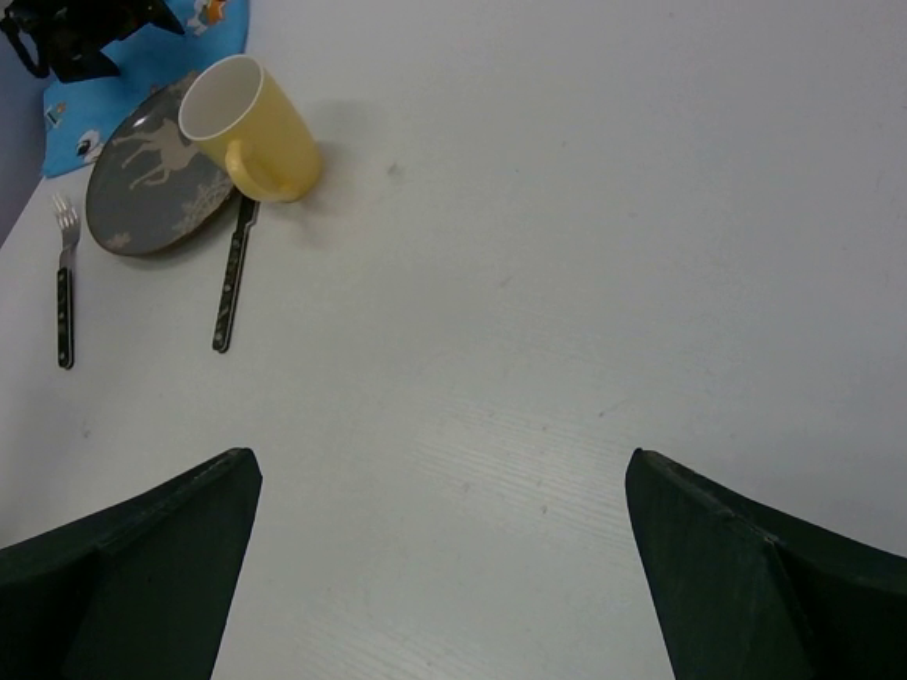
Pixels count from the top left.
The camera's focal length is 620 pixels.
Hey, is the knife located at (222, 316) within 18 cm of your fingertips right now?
Nope.
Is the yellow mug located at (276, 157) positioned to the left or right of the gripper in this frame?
Left.
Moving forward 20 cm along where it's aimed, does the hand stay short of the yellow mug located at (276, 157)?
Yep.
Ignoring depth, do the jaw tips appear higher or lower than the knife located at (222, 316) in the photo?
Lower.
